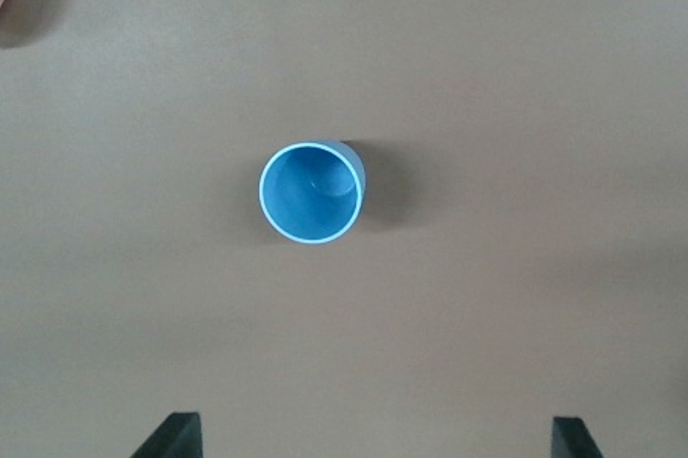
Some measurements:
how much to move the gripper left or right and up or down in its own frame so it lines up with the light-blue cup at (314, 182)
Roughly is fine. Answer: left 9 centimeters, up 4 centimeters
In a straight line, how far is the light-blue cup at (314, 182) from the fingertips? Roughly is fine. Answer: 42 centimeters
